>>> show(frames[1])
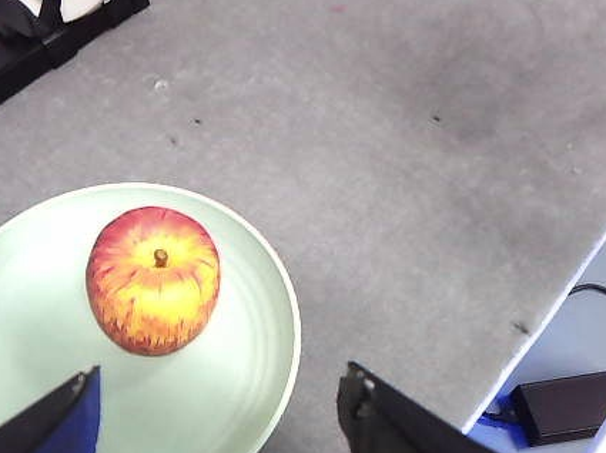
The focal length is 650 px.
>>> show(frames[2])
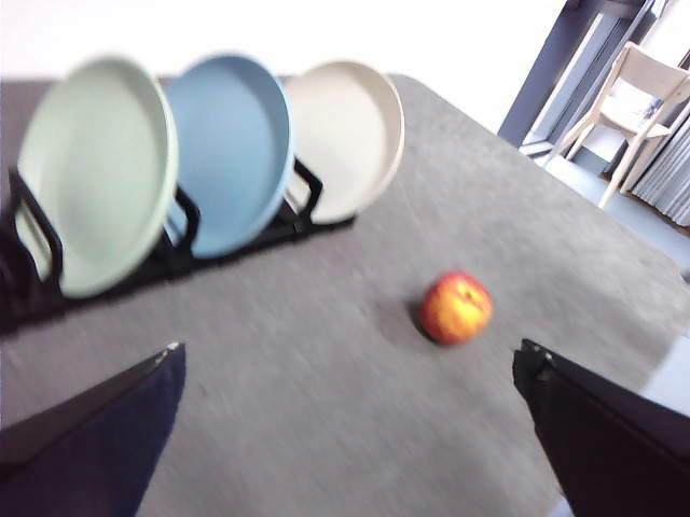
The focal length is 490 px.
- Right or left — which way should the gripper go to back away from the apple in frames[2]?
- Left.
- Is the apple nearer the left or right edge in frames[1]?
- Left.
